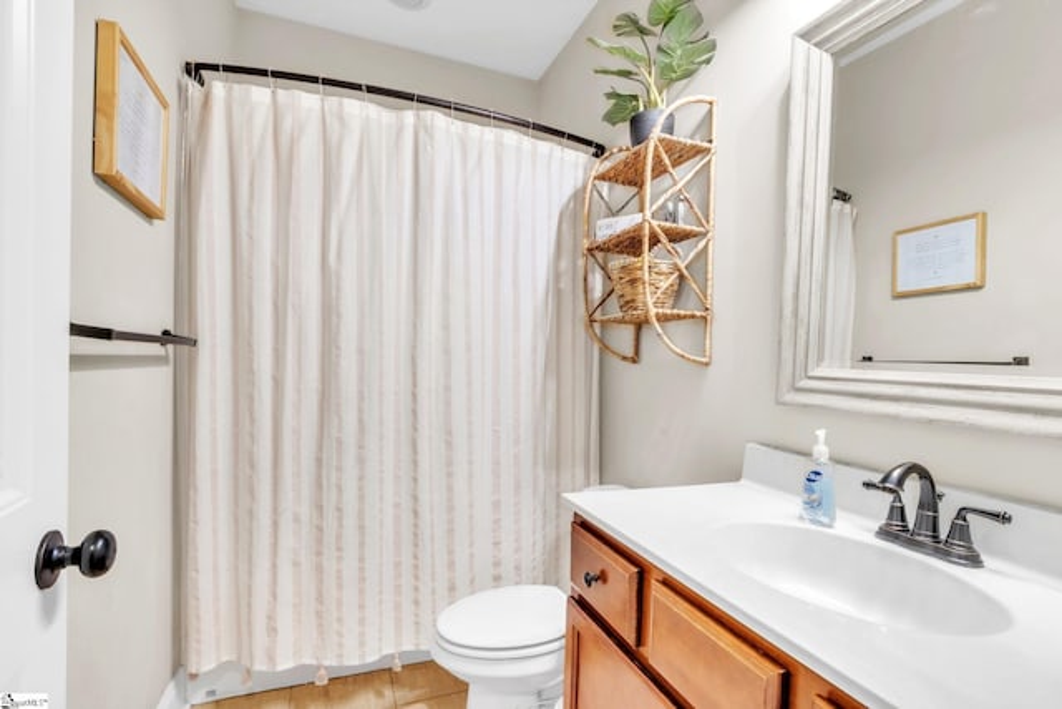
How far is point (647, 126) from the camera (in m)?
1.363
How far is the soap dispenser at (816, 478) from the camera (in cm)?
90.8
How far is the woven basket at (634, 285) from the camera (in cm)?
135.5
